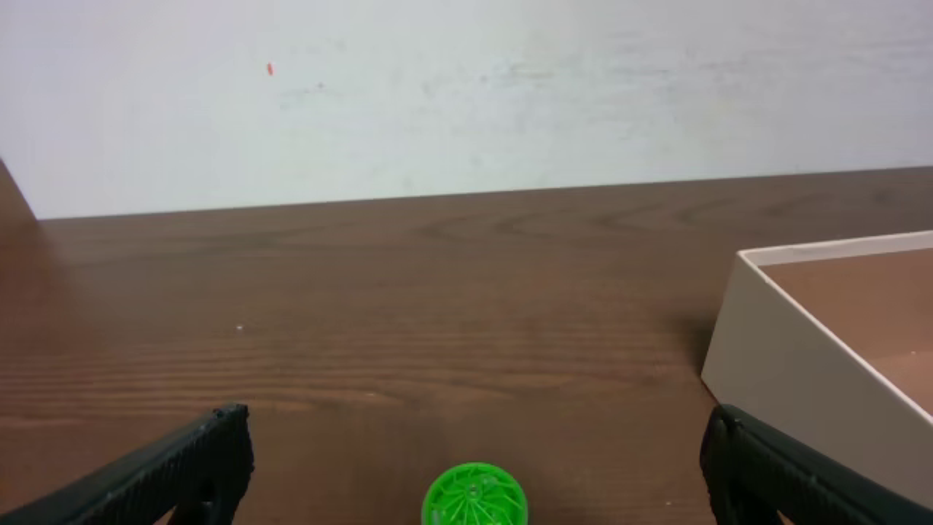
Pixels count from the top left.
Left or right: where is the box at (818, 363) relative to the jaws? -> Right.
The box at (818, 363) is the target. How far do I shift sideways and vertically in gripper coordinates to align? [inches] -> Right 6.3 inches, then down 2.5 inches.
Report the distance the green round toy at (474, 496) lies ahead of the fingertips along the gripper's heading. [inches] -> 3.3 inches.
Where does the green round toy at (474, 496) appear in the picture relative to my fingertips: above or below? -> Below.
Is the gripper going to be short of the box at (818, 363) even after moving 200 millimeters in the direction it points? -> No.
